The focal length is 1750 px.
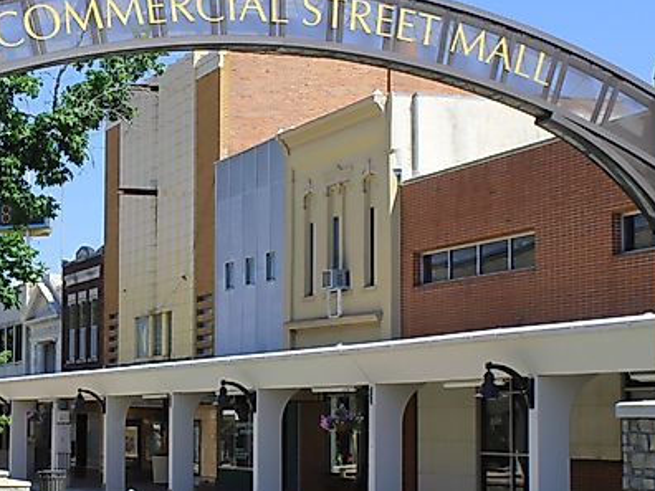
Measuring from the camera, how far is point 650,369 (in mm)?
22769

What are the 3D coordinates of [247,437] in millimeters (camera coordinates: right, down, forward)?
(-2151, 5151, 47111)

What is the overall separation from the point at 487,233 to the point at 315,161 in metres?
7.55

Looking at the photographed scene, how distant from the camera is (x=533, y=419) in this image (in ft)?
85.7

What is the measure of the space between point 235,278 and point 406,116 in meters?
9.46

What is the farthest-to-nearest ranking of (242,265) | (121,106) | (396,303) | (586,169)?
1. (242,265)
2. (396,303)
3. (586,169)
4. (121,106)

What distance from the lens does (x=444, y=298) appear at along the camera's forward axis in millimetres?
33458

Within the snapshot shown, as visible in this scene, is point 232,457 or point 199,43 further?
point 232,457

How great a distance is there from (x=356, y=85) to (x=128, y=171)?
30.2 feet

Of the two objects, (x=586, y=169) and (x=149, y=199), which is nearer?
(x=586, y=169)

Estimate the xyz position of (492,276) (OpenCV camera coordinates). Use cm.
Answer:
(292, 56, 3165)

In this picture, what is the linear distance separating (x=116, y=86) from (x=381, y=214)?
12.9 m

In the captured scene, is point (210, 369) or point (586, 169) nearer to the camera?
point (586, 169)

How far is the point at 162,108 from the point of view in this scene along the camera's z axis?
4914cm

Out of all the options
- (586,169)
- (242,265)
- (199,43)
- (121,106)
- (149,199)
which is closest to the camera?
(199,43)

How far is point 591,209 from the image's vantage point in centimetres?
2844

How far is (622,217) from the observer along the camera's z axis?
27.8 metres

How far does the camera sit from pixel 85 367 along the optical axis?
187 ft

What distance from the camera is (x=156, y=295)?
49157 millimetres

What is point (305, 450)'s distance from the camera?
4323 centimetres

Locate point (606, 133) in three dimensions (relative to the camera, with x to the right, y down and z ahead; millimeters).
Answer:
(2720, -1103, 17464)

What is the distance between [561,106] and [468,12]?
1328mm

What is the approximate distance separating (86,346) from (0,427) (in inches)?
208
